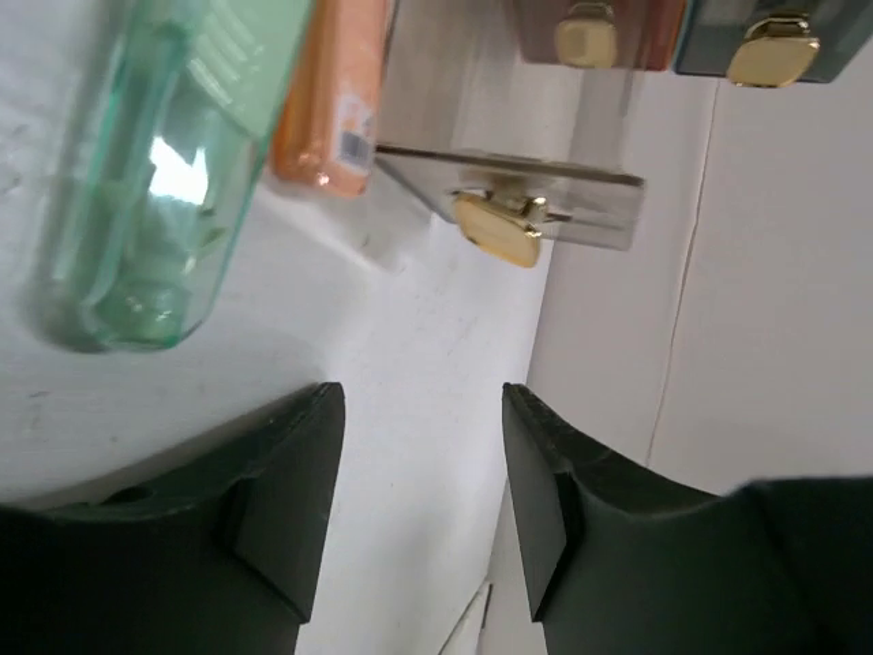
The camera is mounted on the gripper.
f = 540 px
Query: Side offset from my fingertips to the green translucent tube near 152,179?
1. 3 centimeters to the right
2. 3 centimeters to the left
Result: 2. 3 centimeters to the left
Query: how far forward must the claw go to be level with the orange tube near 329,96
Round it.
Result: 2 centimeters
